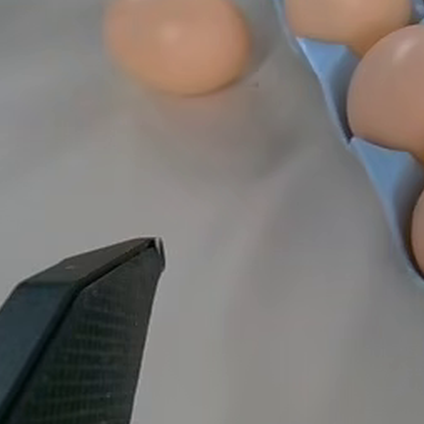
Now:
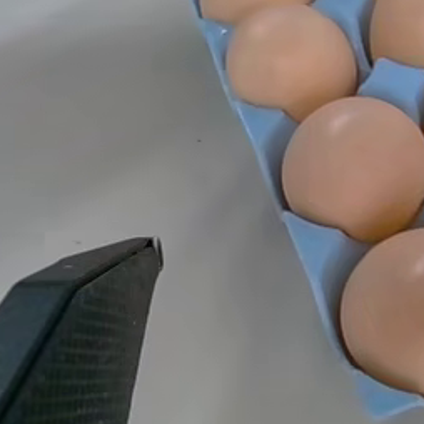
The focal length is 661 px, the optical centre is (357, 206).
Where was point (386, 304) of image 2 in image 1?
out of view
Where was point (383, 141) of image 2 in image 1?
out of view
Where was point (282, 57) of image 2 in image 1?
out of view
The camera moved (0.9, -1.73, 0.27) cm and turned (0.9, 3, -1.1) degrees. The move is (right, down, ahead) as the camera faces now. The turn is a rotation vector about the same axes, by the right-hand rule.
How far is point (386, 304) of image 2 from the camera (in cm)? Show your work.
Match in image 1: out of view, so can't triangulate
Depth by eye ≈ 15.2 cm
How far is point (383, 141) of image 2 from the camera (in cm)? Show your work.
Match in image 1: out of view, so can't triangulate
Depth by eye ≈ 17.9 cm
